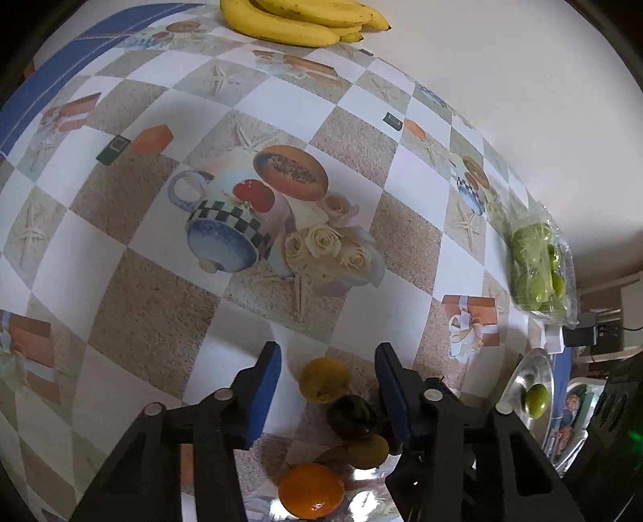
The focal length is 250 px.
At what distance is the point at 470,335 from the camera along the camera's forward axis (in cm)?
19.1

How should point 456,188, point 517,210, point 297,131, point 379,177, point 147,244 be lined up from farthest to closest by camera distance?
point 517,210
point 456,188
point 379,177
point 297,131
point 147,244

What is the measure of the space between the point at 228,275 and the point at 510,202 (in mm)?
374

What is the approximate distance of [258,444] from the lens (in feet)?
0.378

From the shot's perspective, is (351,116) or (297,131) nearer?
(297,131)

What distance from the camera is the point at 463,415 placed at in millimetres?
65

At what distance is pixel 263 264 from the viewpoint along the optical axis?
0.136 m

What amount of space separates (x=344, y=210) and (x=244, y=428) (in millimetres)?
141

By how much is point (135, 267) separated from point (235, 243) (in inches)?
2.41

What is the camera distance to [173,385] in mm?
105

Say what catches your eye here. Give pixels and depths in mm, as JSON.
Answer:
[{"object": "yellow fruit", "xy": [324, 380], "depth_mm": 115}, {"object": "dark fruit", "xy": [351, 415], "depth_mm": 118}]

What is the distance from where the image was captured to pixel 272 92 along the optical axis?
0.158 metres

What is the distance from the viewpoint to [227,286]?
0.127m

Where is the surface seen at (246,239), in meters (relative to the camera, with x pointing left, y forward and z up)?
(0.045, 0.134, 0.025)

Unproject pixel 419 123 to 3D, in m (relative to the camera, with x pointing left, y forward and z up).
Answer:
(-0.106, 0.222, 0.180)

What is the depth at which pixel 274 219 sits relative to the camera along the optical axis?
0.464 feet

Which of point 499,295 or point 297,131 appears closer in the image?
point 297,131

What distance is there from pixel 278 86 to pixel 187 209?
0.454ft
